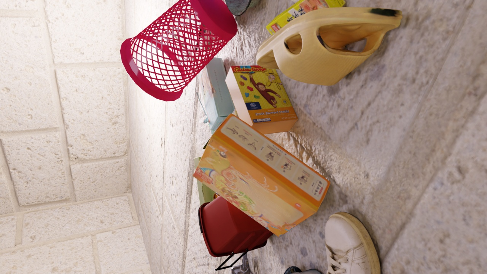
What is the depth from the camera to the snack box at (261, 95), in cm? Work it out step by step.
Opposite edges: (244, 65), (273, 133)
Actual size across the view ≈ 13.4 cm
Size in the image = √((273 - 244)² + (133 - 65)²) = 74 px
Focal length ≈ 350 px
Distance = focal length · actual size / size in the image = 350 · 13.4 / 74 = 63.4 cm
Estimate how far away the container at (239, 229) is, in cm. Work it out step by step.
Opposite edges: (203, 203), (239, 259)
Actual size across the view ≈ 14.2 cm
Size in the image = √((239 - 203)² + (259 - 203)²) = 67 px
Distance = focal length · actual size / size in the image = 350 · 14.2 / 67 = 74.2 cm
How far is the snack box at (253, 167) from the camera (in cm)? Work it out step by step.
Opposite edges: (208, 140), (314, 213)
Actual size across the view ≈ 22.0 cm
Size in the image = √((314 - 208)² + (213 - 140)²) = 129 px
Distance = focal length · actual size / size in the image = 350 · 22.0 / 129 = 59.7 cm
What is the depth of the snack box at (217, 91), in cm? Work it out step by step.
Opposite edges: (215, 57), (212, 133)
Actual size across the view ≈ 19.1 cm
Size in the image = √((215 - 212)² + (133 - 57)²) = 76 px
Distance = focal length · actual size / size in the image = 350 · 19.1 / 76 = 88.0 cm
